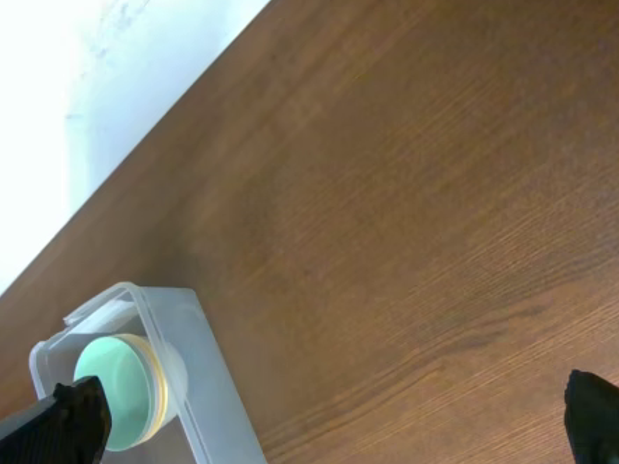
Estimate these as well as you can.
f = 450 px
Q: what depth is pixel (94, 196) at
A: 62.7 centimeters
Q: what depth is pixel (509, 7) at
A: 38.6 centimeters
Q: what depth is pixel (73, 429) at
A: 8.5 centimeters
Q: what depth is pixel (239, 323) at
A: 50.1 centimeters
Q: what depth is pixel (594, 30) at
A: 35.5 centimeters
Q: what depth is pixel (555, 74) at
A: 36.7 centimeters
